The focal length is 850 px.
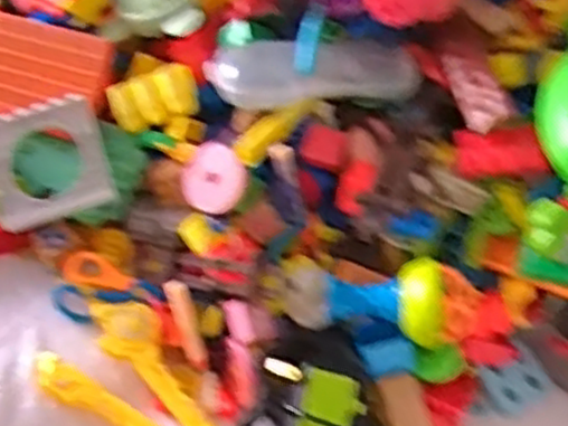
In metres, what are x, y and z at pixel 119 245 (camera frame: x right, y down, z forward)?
(-0.143, 0.028, 0.728)

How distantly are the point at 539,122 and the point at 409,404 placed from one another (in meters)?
0.228

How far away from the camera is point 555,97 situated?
62.4 cm

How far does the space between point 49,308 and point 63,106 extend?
171mm

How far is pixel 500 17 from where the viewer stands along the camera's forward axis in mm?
717

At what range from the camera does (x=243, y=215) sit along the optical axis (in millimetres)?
690

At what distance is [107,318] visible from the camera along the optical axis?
0.690 metres

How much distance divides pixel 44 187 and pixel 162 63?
0.494 feet

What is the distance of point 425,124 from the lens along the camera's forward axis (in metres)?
0.688

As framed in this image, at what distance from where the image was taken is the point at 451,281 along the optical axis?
64.0cm

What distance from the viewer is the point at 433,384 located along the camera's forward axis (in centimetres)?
66.7

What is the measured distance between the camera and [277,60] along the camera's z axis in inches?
27.07

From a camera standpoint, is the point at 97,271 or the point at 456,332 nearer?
the point at 456,332

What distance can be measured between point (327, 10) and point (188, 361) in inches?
12.00

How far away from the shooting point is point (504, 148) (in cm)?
65.8

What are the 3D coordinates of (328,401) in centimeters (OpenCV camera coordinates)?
(3.1, 13.7, 62.7)

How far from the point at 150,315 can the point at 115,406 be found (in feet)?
0.274

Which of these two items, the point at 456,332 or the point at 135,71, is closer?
the point at 456,332

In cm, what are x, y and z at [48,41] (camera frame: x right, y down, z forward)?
(-21.2, -15.4, 74.5)

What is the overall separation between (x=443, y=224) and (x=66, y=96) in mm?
342
